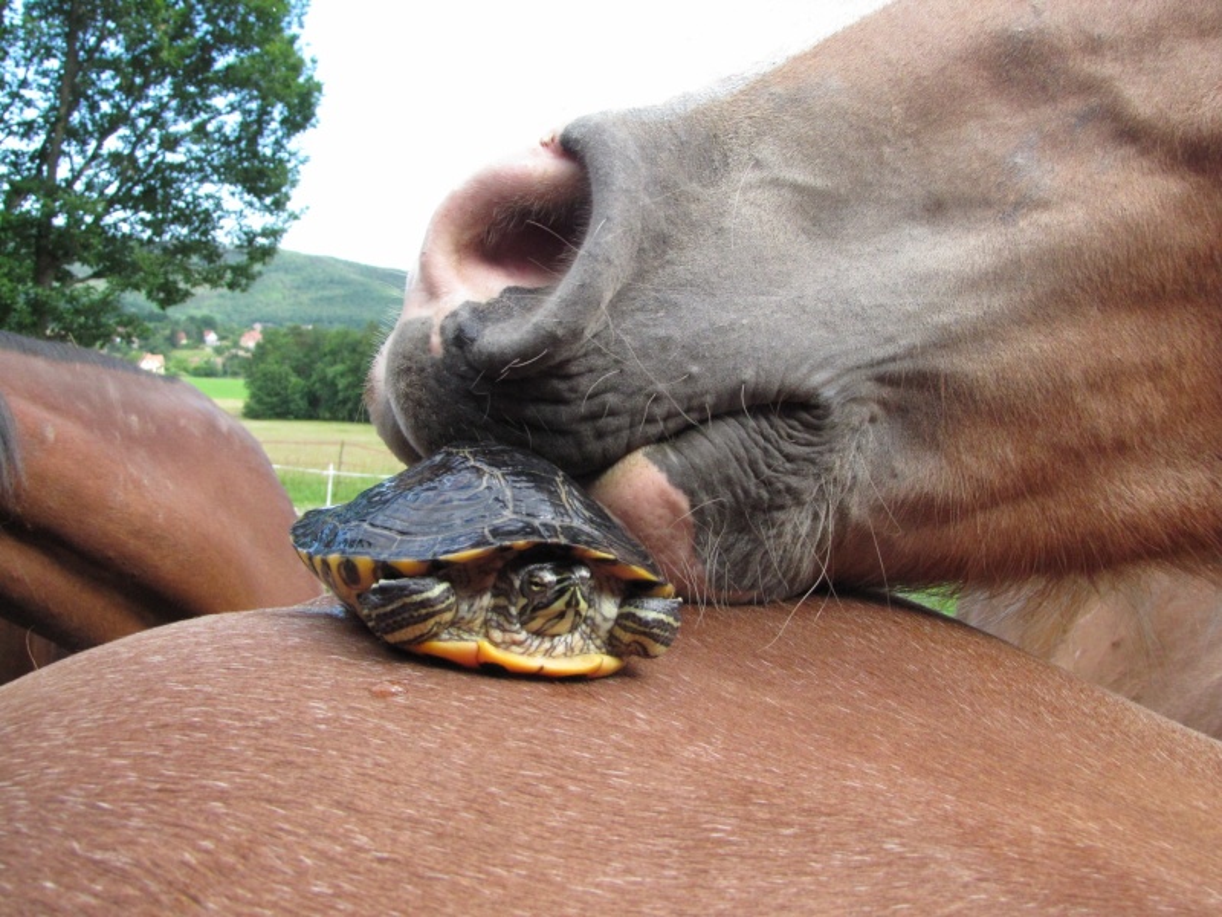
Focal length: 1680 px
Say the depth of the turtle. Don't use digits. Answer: Fifty-four centimetres
